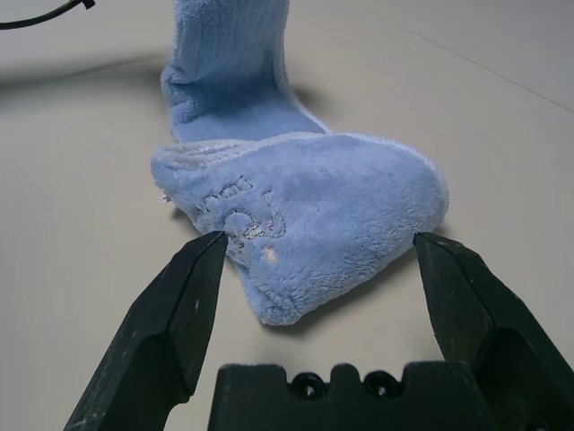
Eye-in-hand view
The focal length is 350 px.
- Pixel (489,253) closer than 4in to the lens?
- nope
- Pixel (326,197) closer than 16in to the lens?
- yep
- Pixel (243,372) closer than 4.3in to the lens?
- yep
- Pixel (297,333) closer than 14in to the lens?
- yep
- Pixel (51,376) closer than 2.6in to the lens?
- nope
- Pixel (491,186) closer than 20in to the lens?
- yep
